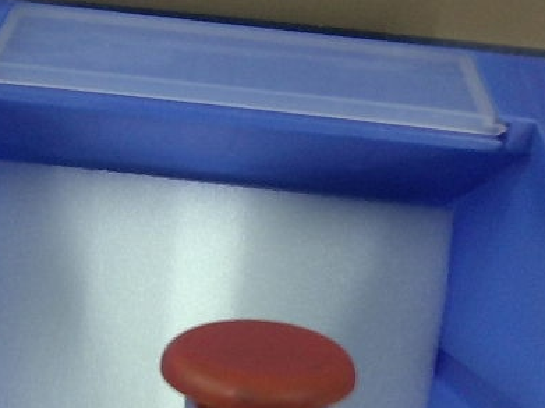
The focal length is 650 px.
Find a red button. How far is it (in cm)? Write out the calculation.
Location: (257, 373)
Edge pixels: (163, 375), (354, 375)
Size in the image = 354 - 163 = 191 px
Actual size ≈ 4.0 cm
Distance from the camera = focal length * actual size / size in the image = 650 * 4.0 / 191 = 13.6 cm
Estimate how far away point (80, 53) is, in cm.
19.3
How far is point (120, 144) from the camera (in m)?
0.212
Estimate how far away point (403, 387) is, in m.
0.246
